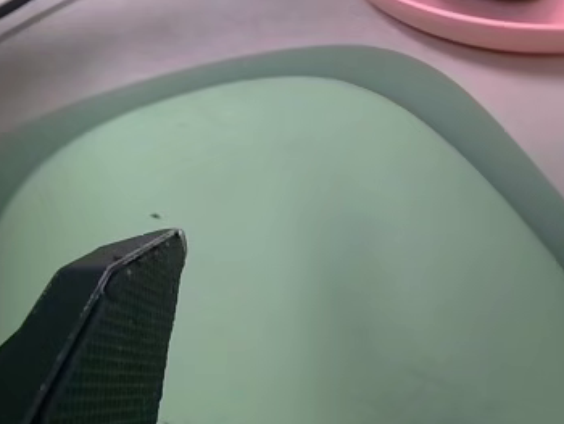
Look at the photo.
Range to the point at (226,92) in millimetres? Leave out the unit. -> 244
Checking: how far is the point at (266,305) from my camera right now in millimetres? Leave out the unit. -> 185
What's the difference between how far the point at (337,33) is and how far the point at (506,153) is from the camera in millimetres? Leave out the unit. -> 57
